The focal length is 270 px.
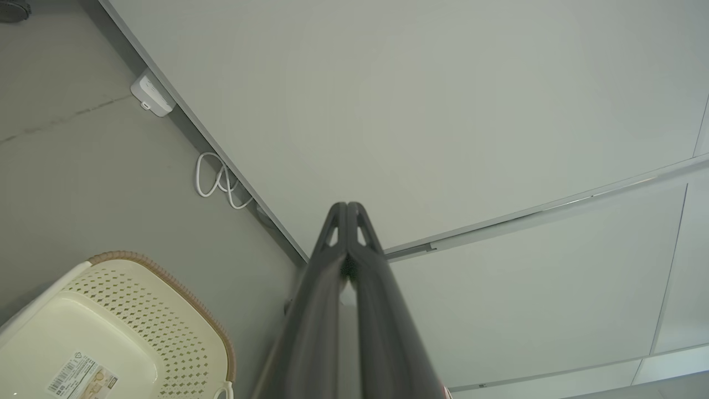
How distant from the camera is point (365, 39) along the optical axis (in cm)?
57.6

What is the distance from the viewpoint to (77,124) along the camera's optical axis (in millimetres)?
489

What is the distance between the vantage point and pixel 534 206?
808 millimetres

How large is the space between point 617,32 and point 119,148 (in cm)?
108.5

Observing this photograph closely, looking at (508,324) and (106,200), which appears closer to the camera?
(106,200)

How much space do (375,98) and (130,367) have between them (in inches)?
27.61

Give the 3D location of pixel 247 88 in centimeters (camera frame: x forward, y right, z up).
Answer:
(64.0, -25.5, 24.4)

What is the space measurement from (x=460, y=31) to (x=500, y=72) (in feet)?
0.432

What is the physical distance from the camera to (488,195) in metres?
0.793

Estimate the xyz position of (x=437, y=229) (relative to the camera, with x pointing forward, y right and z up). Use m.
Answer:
(0.873, 0.268, -0.126)

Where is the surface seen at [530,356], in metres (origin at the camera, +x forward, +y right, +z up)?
(1.314, 0.877, -0.829)

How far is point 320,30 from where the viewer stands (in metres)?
0.569

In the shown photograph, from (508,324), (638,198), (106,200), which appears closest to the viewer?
(106,200)

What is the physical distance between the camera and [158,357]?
462 mm

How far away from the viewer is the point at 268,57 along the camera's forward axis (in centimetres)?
60.1

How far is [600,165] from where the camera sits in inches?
28.29

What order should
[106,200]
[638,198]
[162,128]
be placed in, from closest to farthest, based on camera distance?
[106,200] → [162,128] → [638,198]

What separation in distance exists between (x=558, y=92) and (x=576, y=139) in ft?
0.489

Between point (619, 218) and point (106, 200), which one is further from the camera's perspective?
point (619, 218)

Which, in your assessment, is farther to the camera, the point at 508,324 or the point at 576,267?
the point at 508,324

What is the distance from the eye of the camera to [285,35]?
1.887 ft

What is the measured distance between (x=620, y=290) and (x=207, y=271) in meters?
1.451

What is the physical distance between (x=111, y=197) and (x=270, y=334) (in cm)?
52.7
